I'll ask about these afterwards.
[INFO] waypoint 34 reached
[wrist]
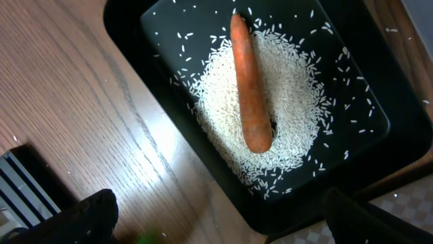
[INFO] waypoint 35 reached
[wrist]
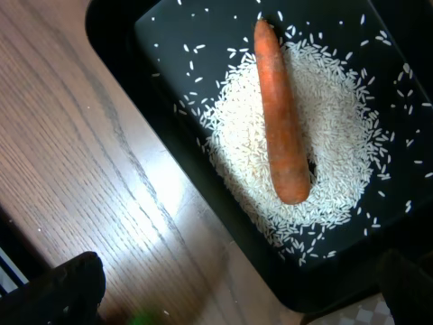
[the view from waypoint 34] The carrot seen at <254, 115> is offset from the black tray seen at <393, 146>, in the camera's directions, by 142 mm left, 31 mm up and 12 mm back.
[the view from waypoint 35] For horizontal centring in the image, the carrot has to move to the left.
